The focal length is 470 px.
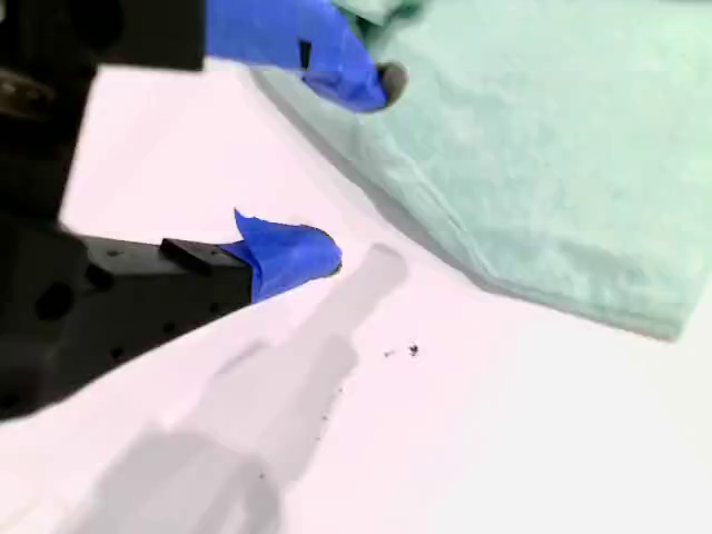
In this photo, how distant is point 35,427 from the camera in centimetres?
16.3

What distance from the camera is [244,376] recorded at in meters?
0.159

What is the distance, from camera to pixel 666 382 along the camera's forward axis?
0.442 feet

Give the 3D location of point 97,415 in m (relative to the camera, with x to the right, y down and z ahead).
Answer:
(-0.093, 0.057, 0.161)

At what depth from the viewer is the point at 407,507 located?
0.129 meters

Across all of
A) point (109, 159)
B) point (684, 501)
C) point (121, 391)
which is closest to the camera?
point (684, 501)

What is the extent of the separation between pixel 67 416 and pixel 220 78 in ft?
0.595

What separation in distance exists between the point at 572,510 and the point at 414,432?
0.144 feet

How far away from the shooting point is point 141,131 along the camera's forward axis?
0.773 feet

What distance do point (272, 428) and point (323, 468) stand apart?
2.1 cm

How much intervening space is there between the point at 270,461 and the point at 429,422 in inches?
1.91

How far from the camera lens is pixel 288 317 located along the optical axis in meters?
0.167

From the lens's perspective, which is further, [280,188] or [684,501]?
[280,188]

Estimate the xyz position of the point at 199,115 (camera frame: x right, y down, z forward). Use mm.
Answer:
(-88, -76, 236)

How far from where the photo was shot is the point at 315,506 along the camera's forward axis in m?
0.134

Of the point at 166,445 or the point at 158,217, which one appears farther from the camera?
the point at 158,217

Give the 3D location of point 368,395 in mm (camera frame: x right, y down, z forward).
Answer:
(-4, 47, 147)

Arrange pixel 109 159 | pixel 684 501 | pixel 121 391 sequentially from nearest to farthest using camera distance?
pixel 684 501
pixel 121 391
pixel 109 159

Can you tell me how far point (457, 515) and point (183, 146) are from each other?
198 millimetres

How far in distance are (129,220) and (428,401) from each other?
150 mm

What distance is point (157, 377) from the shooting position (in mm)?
164

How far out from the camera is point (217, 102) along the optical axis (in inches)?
9.39
